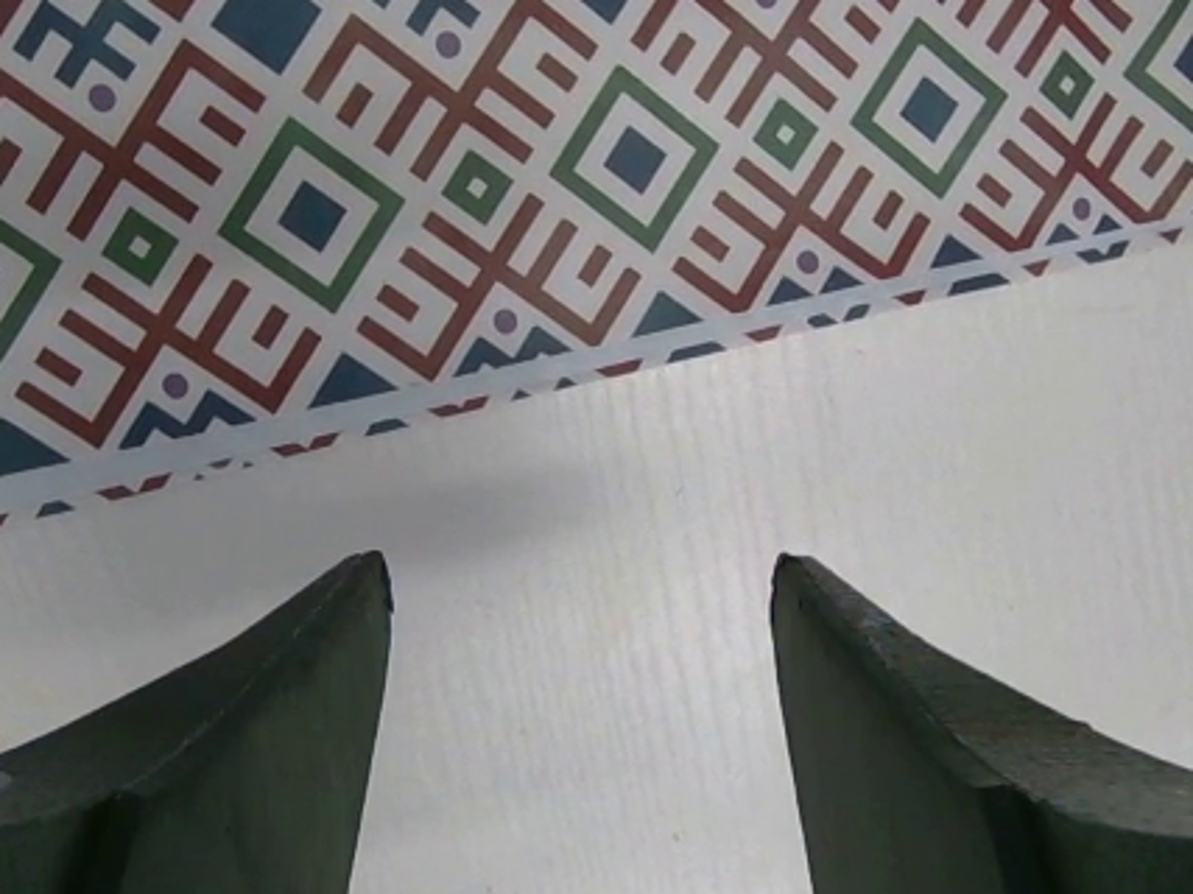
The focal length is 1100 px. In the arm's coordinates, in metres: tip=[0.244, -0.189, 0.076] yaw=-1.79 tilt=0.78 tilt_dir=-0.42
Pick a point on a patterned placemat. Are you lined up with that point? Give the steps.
Patterned placemat: pixel (46, 252)
Spot straight below the gripper: (515, 498)
Offset right in the image ≈ -0.084 m
Offset up in the image ≈ 0.047 m
Image right, in the arm's axes = (cos(yaw), sin(yaw)) = (cos(-1.79), sin(-1.79)) = (-0.217, -0.976)
Image up, in the arm's axes = (-sin(yaw), cos(yaw)) = (0.976, -0.217)
Move = offset right × image right + offset up × image up = -0.084 × (-0.217, -0.976) + 0.047 × (0.976, -0.217) = (0.064, 0.072) m
New position = tip + move = (0.244, -0.189) + (0.064, 0.072) = (0.308, -0.117) m
Distance to move = √(0.064² + 0.072²) = 0.096 m
Lined up (within 0.02 m)? 0.096 ≥ 0.02, so no
